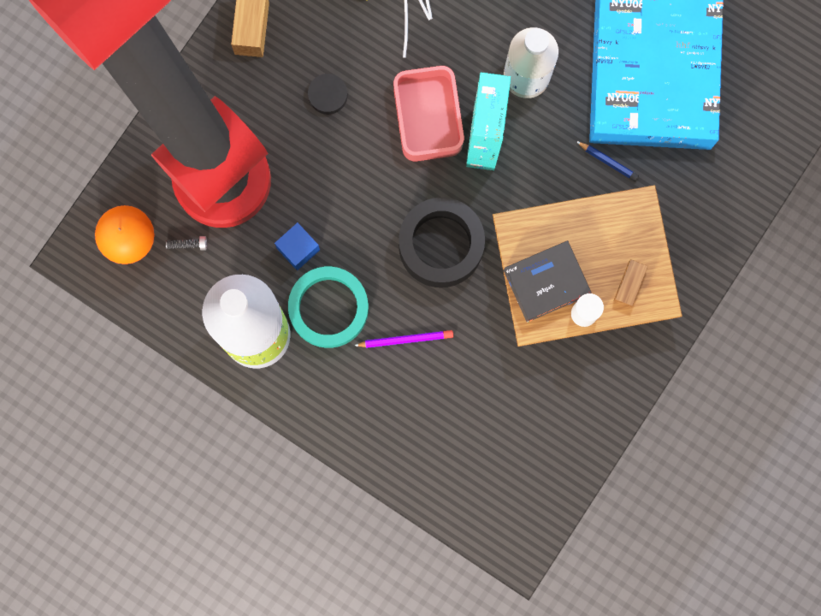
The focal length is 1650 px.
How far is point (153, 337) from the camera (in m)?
2.150
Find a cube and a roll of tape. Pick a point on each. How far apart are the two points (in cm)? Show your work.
Cube: pixel (297, 246), depth: about 212.6 cm
Roll of tape: pixel (309, 282), depth: about 213.7 cm
Offset across the image: about 4.9 cm
Depth offset = 213.7 - 212.6 = 1.1 cm
Straight-line distance = sqrt(offset across the image^2 + depth offset^2) = sqrt(4.9^2 + 1.1^2) = 5.0 cm
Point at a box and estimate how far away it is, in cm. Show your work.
Location: (488, 121)
Edges: (472, 119), (503, 123)
Size in the image = sqrt((503 - 472)^2 + (123 - 119)^2) = 31 px
Physical size: about 3.9 cm
Depth = focal length * physical size / size in the image = 1650 * 3.9 / 31 = 207.6 cm
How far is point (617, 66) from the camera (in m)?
2.145
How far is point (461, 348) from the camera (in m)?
2.151
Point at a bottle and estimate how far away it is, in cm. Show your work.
Location: (246, 321)
Edges: (221, 346), (274, 295)
Size in the image = sqrt((274 - 221)^2 + (346 - 295)^2) = 74 px
Physical size: about 8.5 cm
Depth = focal length * physical size / size in the image = 1650 * 8.5 / 74 = 189.5 cm
